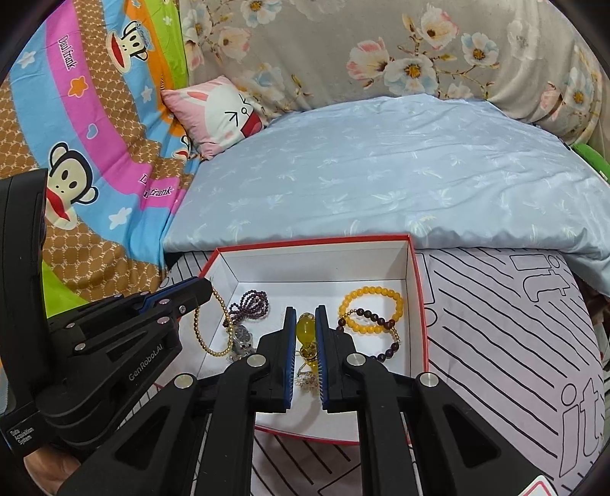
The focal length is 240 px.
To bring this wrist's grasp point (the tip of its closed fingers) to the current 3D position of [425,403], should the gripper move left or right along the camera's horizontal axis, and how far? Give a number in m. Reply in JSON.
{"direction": "right", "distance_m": 0.033}

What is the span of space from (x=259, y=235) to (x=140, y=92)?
668 mm

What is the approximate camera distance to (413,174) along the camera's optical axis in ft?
1.151

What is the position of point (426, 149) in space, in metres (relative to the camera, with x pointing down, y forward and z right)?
(-0.226, 0.415, 0.253)

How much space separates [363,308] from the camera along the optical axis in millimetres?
240

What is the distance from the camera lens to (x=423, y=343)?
0.138m

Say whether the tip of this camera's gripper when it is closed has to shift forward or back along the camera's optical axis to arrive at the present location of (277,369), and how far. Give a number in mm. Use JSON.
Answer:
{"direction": "back", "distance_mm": 55}

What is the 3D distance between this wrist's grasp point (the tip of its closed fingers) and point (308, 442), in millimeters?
122

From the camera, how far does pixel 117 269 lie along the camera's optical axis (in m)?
0.361

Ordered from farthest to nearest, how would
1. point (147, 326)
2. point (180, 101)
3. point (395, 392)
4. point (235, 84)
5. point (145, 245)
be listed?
point (235, 84) > point (180, 101) > point (145, 245) > point (147, 326) > point (395, 392)

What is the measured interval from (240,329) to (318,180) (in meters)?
0.284

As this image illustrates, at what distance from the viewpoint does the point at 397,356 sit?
0.626 ft

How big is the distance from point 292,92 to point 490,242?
948 mm

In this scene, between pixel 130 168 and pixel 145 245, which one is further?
pixel 130 168

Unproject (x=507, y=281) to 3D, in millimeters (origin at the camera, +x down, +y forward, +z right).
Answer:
(29, 201, 235)

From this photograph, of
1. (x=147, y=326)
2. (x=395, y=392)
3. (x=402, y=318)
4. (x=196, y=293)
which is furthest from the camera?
(x=402, y=318)

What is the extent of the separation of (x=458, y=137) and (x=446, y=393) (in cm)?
62.8

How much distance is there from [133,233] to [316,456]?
51.4 centimetres

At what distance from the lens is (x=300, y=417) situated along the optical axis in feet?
0.567

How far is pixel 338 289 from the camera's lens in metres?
0.269

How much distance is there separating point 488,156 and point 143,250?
73.9 cm

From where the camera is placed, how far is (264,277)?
0.977ft

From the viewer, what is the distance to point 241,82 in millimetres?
805

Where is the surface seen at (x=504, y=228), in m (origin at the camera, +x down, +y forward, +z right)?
(-0.036, 0.222, 0.255)

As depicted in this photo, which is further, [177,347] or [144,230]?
[144,230]

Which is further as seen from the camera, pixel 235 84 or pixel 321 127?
pixel 235 84

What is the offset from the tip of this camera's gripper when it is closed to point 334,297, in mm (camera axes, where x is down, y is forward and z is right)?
(9, 133, 31)
